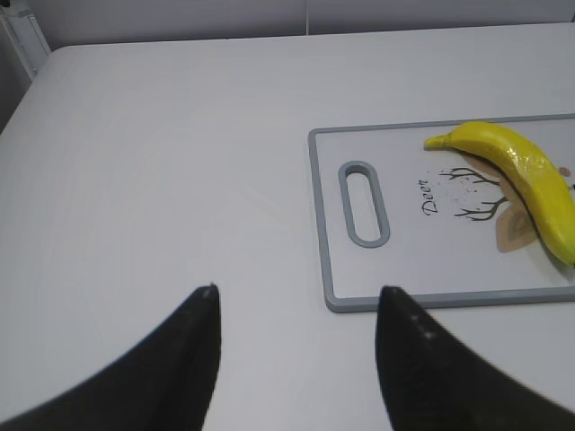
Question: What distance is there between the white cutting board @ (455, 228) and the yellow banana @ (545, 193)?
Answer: 8.3 cm

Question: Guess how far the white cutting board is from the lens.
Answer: 41.5 cm

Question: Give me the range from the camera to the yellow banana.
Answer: 39.8 cm

